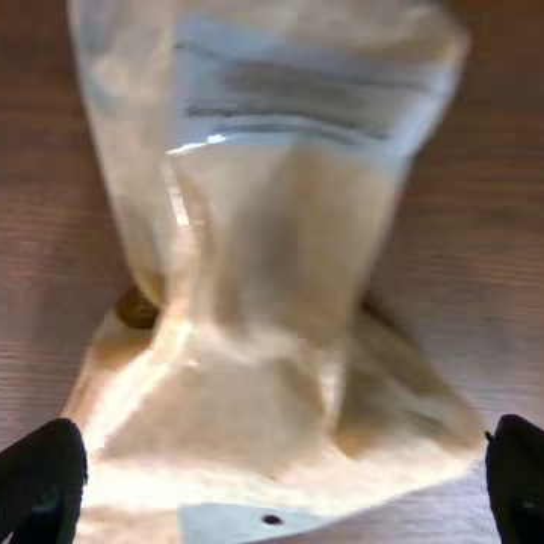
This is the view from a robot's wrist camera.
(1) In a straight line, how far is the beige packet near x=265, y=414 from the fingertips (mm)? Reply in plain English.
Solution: Approximately 40 mm.
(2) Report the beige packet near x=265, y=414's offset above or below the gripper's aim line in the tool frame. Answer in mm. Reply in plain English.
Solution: It's 21 mm down.
